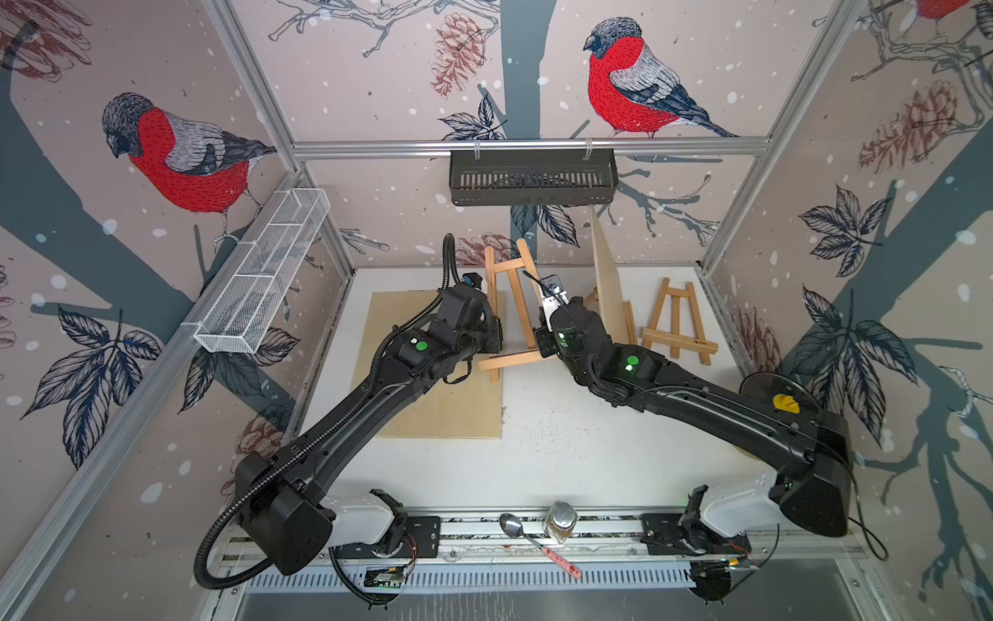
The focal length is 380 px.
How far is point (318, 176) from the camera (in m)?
1.020
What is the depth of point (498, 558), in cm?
72.7
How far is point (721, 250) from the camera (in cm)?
119.5
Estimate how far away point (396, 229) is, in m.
1.165
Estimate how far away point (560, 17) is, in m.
0.768
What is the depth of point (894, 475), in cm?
65.1
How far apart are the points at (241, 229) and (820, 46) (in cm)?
126.7
